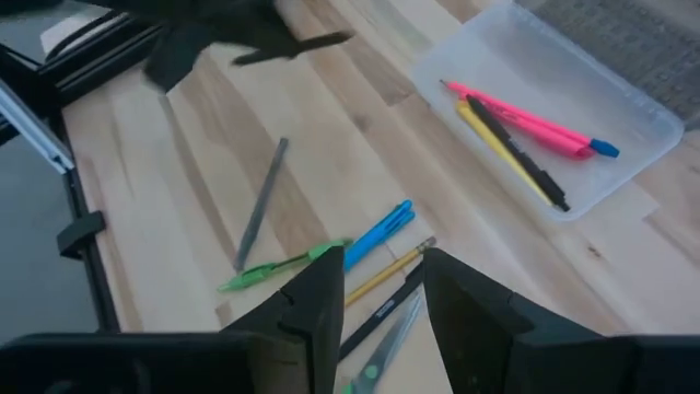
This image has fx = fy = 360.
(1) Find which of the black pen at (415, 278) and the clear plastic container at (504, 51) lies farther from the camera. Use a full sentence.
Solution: Looking at the black pen at (415, 278) and the clear plastic container at (504, 51), the one further back is the clear plastic container.
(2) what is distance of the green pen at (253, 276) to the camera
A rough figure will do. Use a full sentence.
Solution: In camera coordinates, the green pen at (253, 276) has a depth of 35 cm.
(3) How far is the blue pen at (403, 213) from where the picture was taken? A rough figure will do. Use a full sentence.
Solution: Looking through the camera, the blue pen at (403, 213) is about 34 cm away.
